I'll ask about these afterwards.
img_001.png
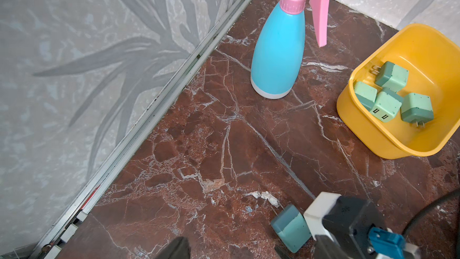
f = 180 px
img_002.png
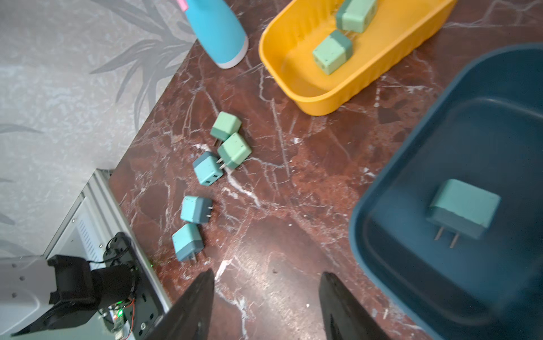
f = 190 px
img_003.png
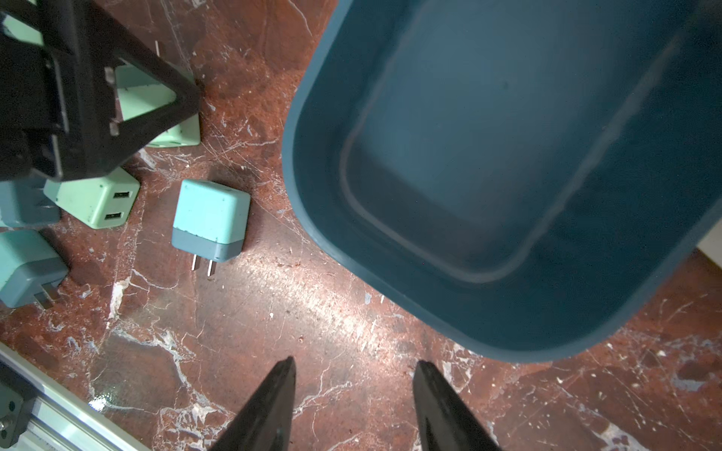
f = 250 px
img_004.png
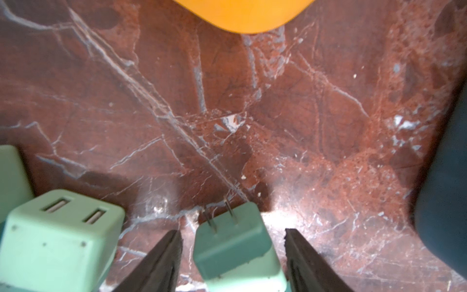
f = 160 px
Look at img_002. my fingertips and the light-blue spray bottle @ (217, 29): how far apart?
The distance from the fingertips to the light-blue spray bottle @ (217, 29) is 37.8 cm.
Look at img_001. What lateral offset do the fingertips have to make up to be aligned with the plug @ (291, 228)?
The left/right gap between the gripper fingers and the plug @ (291, 228) measures 5.5 cm to the right.
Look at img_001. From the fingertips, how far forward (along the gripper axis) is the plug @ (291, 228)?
The gripper's remaining advance to be level with the plug @ (291, 228) is 10.5 cm.
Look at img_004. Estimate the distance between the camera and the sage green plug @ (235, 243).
The camera's distance to the sage green plug @ (235, 243) comes out to 8.2 cm.
